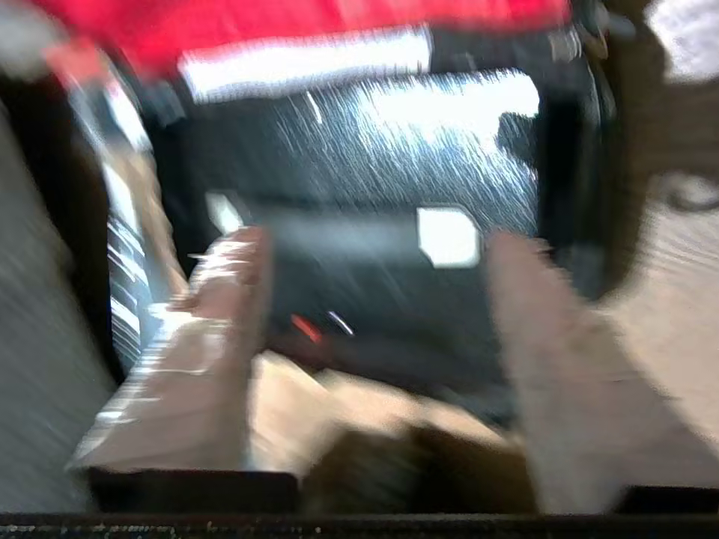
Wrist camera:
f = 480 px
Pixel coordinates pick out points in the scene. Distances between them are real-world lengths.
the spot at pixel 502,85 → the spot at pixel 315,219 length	141 mm
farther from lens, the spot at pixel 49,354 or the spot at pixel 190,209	the spot at pixel 49,354
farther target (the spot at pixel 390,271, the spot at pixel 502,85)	the spot at pixel 390,271
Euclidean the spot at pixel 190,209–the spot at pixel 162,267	356 mm
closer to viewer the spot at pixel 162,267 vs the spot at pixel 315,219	the spot at pixel 315,219
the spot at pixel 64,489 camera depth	631 mm
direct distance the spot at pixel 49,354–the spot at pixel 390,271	547 mm
